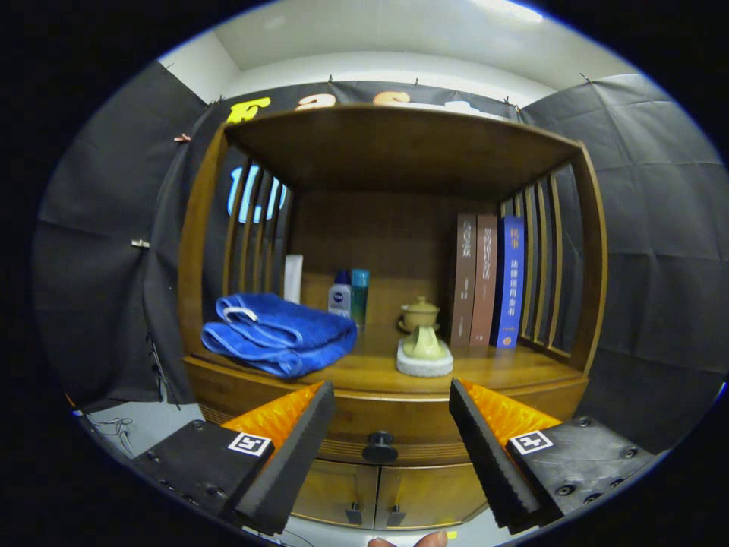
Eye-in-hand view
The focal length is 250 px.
[request] Find the depth of the folded blue towel at [277, 335].
[reply] Depth: 28.9 centimetres.
[request] I'd like the distance from the camera to the countertop at [509, 373].
[reply] About 25.6 centimetres from the camera.
[request] If I'm looking through this camera, how far away is the surface at [396, 277]?
[reply] It's roughly 57.8 centimetres from the lens.
[request] Is the white tube at [292, 277] nearer than 30 centimetres to the camera or not? (yes/no)
[reply] no
[request] The lidded green cup at [421, 313] is how far from the camera?
[reply] Roughly 47.5 centimetres.
[request] What distance separates the surface at [195, 267] from the camera?
[reply] 28.2 centimetres or so.
[request] quick q: the surface at [558, 177] under 40 centimetres from the cam? (yes/no)
[reply] no
